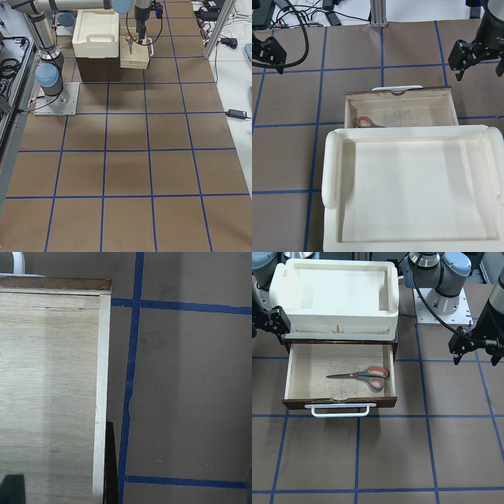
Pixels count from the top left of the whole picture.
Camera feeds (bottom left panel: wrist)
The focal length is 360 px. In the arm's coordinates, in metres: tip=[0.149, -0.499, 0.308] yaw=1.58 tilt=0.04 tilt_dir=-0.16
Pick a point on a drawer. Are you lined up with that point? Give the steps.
Drawer: pixel (101, 393)
Going straight down, the gripper lands at: (118, 360)
Offset right in the picture ~ -0.018 m
Offset up in the picture ~ -0.002 m
Picture right, in the arm's axes = (cos(yaw), sin(yaw)) = (cos(1.58), sin(1.58)) = (-0.009, 1.000)
Picture up, in the arm's axes = (-sin(yaw), cos(yaw)) = (-1.000, -0.009)
Move = offset right * picture right + offset up * picture up = -0.018 * (-0.009, 1.000) + (-0.002) * (-1.000, -0.009) = (0.002, -0.018) m
Target = tip + move = (0.149, -0.499) + (0.002, -0.018) = (0.151, -0.517) m
Distance to move = sqrt(0.002**2 + (-0.018)**2) = 0.018 m
Lined up (within 0.02 m)? 0.018 < 0.02, so yes
